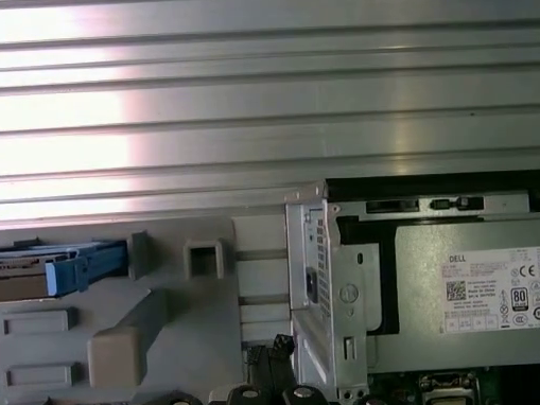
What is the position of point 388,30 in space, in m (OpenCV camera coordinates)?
(0.108, -0.158, 0.388)

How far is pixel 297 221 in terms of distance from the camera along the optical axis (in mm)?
366

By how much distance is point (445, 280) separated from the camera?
224mm

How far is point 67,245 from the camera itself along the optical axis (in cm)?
33.1

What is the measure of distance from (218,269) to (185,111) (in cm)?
14.5

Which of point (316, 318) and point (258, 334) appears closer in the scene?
point (316, 318)

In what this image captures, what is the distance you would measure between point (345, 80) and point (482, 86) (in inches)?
5.00

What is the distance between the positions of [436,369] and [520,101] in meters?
0.288

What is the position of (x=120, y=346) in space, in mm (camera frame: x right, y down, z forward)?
(-81, 78, 221)

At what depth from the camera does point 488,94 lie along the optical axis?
15.55 inches

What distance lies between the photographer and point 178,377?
0.359 meters

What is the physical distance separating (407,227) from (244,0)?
270 millimetres

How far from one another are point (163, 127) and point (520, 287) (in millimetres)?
290

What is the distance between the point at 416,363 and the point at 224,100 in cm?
26.0

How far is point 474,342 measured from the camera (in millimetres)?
225

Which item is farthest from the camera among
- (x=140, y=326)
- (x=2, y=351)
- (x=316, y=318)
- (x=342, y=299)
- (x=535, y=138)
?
(x=535, y=138)

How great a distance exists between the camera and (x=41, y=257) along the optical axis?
0.695 feet

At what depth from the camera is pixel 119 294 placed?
0.354 m

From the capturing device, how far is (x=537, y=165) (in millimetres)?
397

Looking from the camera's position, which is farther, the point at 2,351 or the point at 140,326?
the point at 2,351

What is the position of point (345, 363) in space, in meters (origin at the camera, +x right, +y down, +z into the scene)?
(0.036, 0.078, 0.206)

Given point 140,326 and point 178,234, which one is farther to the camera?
point 178,234

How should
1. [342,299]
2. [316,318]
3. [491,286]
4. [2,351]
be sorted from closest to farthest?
1. [342,299]
2. [491,286]
3. [316,318]
4. [2,351]
